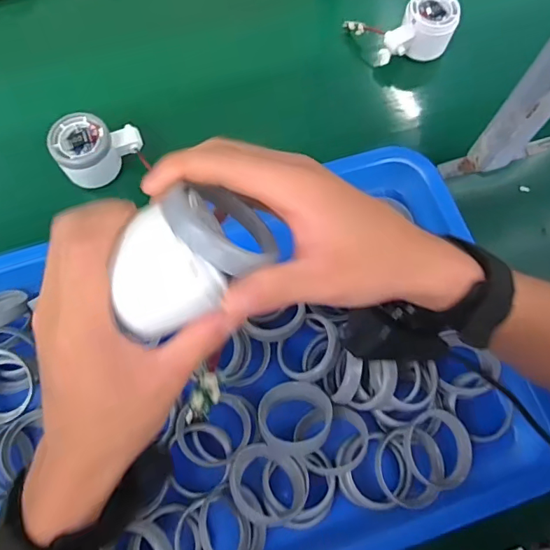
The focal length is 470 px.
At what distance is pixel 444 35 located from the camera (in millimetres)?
537

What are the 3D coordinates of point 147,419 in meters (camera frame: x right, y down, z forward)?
(-0.060, 0.068, 0.221)

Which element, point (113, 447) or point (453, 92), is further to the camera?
point (453, 92)

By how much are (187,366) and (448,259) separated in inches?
5.52

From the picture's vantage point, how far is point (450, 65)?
992 millimetres

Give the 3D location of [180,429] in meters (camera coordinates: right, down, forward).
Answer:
(-0.076, 0.124, 0.378)

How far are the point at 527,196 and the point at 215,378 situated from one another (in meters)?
0.402

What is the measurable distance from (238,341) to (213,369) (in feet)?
0.469

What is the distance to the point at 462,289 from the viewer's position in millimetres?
243

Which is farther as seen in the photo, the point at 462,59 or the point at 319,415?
the point at 462,59

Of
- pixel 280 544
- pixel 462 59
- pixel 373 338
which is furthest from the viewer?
pixel 462 59

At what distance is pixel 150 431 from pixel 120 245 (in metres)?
0.092

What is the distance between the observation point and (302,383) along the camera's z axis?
1.320 ft

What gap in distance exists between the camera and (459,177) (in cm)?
51.0

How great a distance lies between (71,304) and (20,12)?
0.619 m

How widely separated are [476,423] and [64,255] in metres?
0.377

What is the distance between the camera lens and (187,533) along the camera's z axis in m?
0.366

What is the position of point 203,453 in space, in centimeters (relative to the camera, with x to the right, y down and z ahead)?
(-6.0, 14.9, 39.4)

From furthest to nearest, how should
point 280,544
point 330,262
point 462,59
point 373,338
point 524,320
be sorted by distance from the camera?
point 462,59
point 280,544
point 524,320
point 373,338
point 330,262

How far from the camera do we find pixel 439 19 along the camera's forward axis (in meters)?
0.528

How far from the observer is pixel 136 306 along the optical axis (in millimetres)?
209

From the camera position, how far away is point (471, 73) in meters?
0.981
